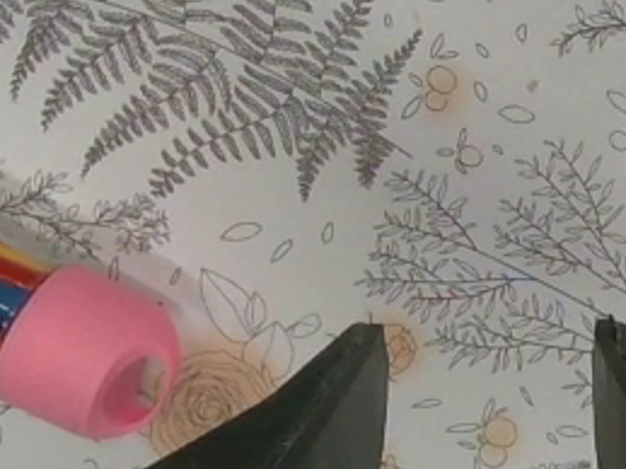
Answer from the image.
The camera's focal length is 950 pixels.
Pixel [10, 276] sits 10.9 inches from the camera.
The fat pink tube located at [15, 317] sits 10.7 inches from the camera.
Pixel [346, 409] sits 4.4 inches from the camera.
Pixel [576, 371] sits 11.2 inches from the camera.
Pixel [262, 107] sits 11.5 inches from the camera.
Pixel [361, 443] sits 4.9 inches from the camera.
